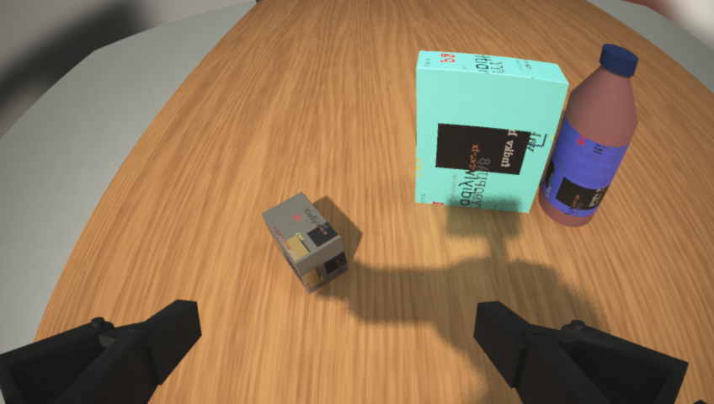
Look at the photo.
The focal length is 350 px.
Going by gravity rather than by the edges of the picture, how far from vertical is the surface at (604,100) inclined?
30 degrees.

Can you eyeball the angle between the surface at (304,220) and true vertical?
90 degrees.

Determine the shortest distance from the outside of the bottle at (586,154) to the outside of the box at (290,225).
19.5 centimetres.

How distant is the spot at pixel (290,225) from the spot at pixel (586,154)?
24.1 centimetres.

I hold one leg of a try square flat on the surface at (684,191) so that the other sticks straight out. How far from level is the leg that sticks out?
90 degrees.

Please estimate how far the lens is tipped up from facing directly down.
43 degrees.

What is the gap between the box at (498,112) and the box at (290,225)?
9.2 centimetres.

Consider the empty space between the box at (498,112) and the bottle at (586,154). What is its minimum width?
1.4 centimetres.

